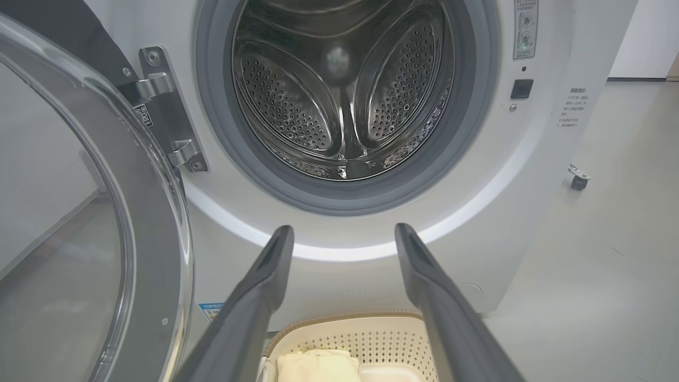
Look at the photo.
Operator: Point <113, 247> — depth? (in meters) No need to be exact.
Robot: About 0.21 m.
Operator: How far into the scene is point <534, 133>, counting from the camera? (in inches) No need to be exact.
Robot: 12 in.
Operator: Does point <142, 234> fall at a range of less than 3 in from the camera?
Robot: no
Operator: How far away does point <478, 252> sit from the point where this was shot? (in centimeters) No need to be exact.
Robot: That's 41 cm.
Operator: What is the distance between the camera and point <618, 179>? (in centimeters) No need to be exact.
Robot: Close to 94 cm.
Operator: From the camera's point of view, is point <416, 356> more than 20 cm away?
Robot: yes
